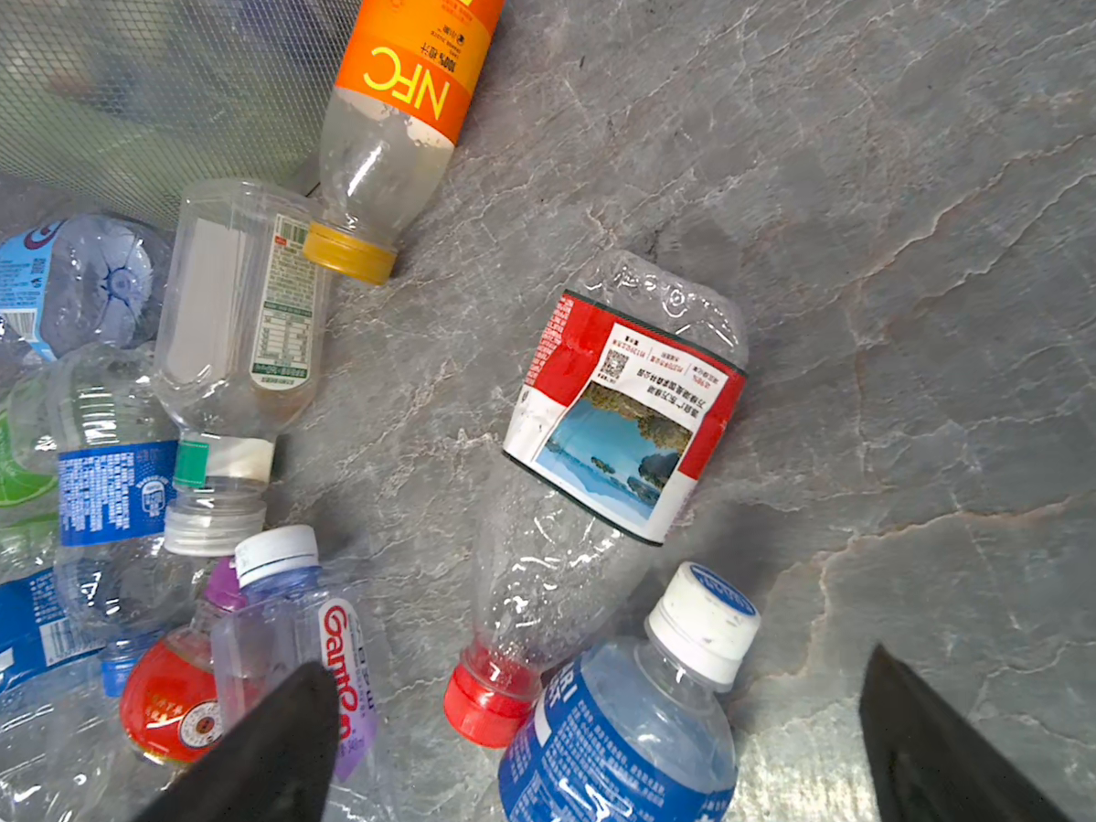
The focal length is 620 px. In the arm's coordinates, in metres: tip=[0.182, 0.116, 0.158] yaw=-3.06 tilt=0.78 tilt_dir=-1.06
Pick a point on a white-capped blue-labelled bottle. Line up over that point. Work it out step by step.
White-capped blue-labelled bottle: at (615, 773)
Spot straight below the gripper: (726, 594)
Gap right in the picture ≈ -0.031 m
Gap up in the picture ≈ -0.044 m
Picture right, in the arm's axes = (cos(yaw), sin(yaw)) = (cos(-3.06), sin(-3.06)) = (-0.997, -0.082)
Picture up, in the arm's axes = (-sin(yaw), cos(yaw)) = (0.082, -0.997)
Move = gap right * picture right + gap up * picture up = -0.031 * (-0.997, -0.082) + (-0.044) * (0.082, -0.997) = (0.027, 0.046) m
Goal = tip + move = (0.182, 0.116) + (0.027, 0.046) = (0.209, 0.162) m
Length of the move = sqrt(0.027^2 + 0.046^2) = 0.053 m
Lined up before the move (within 0.02 m)? 0.053 >= 0.02, so no
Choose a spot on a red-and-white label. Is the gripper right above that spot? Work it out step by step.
Red-and-white label: at (620, 403)
Spot straight below the gripper: (726, 594)
Gap right in the picture ≈ -0.034 m
Gap up in the picture ≈ 0.058 m
Picture right, in the arm's axes = (cos(yaw), sin(yaw)) = (cos(-3.06), sin(-3.06)) = (-0.997, -0.082)
Picture up, in the arm's axes = (-sin(yaw), cos(yaw)) = (0.082, -0.997)
Move = gap right * picture right + gap up * picture up = -0.034 * (-0.997, -0.082) + 0.058 * (0.082, -0.997) = (0.039, -0.055) m
Goal = tip + move = (0.182, 0.116) + (0.039, -0.055) = (0.221, 0.061) m
Length of the move = sqrt(0.039^2 + (-0.055)^2) = 0.067 m
Lined up (within 0.02 m)? 0.067 >= 0.02, so no
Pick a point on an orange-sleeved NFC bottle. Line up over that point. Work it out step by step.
Orange-sleeved NFC bottle: at (419, 24)
Spot straight below the gripper: (726, 594)
Gap right in the picture ≈ -0.119 m
Gap up in the picture ≈ 0.216 m
Picture right, in the arm's axes = (cos(yaw), sin(yaw)) = (cos(-3.06), sin(-3.06)) = (-0.997, -0.082)
Picture up, in the arm's axes = (-sin(yaw), cos(yaw)) = (0.082, -0.997)
Move = gap right * picture right + gap up * picture up = -0.119 * (-0.997, -0.082) + 0.216 * (0.082, -0.997) = (0.136, -0.206) m
Goal = tip + move = (0.182, 0.116) + (0.136, -0.206) = (0.318, -0.090) m
Length of the move = sqrt(0.136^2 + (-0.206)^2) = 0.247 m
Lined up before the move (within 0.02 m)? 0.247 >= 0.02, so no
